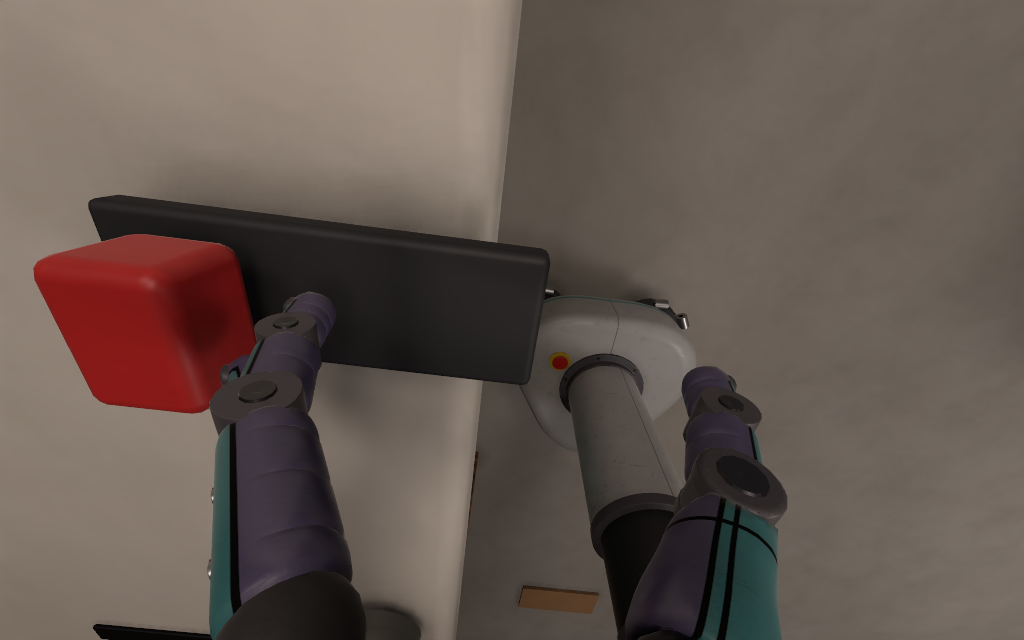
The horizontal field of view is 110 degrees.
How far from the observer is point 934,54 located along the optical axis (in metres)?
0.742

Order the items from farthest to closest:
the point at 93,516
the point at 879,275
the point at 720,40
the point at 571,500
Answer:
the point at 571,500 → the point at 879,275 → the point at 720,40 → the point at 93,516

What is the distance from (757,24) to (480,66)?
948 mm

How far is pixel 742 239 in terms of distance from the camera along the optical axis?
0.922m

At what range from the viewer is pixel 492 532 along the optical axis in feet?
4.881

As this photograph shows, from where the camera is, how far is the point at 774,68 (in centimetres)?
76.0

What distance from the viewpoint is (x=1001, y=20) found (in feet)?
2.345

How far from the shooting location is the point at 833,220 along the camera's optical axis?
89.5 centimetres

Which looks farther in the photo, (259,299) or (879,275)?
(879,275)

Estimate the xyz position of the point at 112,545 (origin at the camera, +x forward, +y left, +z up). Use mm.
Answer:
(224, 246, -139)

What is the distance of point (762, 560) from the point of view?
4.8 cm

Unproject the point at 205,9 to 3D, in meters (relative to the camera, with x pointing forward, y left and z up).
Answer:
(0.104, 0.087, 0.089)

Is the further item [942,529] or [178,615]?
[942,529]

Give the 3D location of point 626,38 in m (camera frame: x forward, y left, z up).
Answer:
(0.744, -0.234, 0.575)

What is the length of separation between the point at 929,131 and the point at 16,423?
1403 mm

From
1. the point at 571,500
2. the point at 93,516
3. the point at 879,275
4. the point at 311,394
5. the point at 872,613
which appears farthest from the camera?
the point at 872,613

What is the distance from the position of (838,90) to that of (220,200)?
1119mm

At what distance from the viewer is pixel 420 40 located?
0.106 m

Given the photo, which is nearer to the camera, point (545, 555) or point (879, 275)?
point (879, 275)

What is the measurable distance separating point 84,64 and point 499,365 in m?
0.158

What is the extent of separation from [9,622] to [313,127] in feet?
1.491

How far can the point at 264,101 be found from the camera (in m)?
0.114

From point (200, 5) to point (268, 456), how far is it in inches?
5.31
